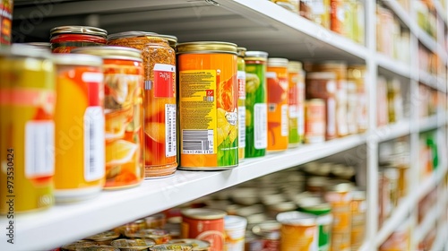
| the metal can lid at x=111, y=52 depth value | 0.705 meters |
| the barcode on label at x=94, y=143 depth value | 0.654 meters |
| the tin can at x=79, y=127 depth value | 0.642 meters |
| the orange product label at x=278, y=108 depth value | 1.133 meters |
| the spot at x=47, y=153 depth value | 0.612 meters |
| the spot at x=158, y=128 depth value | 0.809 meters |
